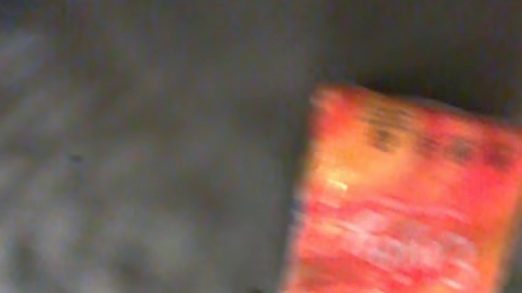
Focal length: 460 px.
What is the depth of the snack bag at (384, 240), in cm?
10.5
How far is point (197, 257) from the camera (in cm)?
14.8
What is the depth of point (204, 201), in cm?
14.3
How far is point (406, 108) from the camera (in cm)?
9.9
